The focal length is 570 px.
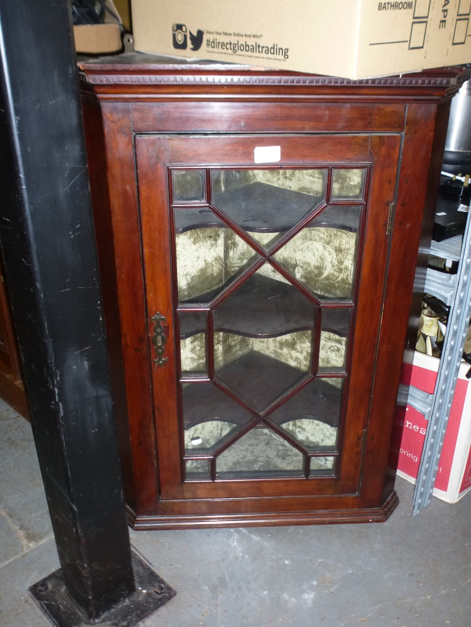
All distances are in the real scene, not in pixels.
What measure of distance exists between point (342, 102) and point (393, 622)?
1266 millimetres

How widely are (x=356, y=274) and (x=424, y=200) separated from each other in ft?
0.76

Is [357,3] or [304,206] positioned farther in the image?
[304,206]

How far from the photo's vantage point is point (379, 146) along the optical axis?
1263mm

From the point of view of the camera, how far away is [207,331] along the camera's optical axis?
147cm

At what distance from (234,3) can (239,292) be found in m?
0.64

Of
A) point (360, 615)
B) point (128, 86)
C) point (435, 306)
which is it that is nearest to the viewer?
point (128, 86)

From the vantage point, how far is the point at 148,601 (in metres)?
1.50

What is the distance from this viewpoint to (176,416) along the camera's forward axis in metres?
1.55

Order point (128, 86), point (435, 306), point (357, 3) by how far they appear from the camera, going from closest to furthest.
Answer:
point (357, 3) < point (128, 86) < point (435, 306)

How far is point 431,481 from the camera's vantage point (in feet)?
5.76

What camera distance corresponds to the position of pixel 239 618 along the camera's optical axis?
1.46 metres

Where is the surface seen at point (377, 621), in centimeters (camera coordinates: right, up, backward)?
(36, -78, -145)

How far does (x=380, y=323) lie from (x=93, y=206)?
765 millimetres

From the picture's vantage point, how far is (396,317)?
1.46 metres

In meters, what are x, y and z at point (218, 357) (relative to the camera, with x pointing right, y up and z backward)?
(-0.05, -0.12, -1.52)

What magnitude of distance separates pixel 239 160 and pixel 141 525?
1.10 meters

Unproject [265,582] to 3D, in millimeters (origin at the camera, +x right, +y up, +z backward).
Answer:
(81, -732, -1556)

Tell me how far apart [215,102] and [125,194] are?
0.28m

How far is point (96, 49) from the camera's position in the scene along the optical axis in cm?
131

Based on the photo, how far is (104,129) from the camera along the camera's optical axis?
47.6 inches

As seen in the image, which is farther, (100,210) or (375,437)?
(375,437)
